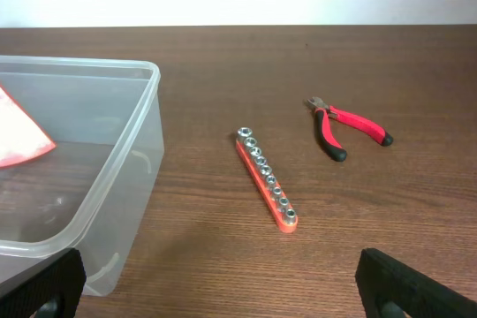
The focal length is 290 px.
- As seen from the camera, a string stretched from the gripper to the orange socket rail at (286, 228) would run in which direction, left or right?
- right
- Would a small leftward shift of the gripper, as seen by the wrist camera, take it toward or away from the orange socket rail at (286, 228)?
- away from
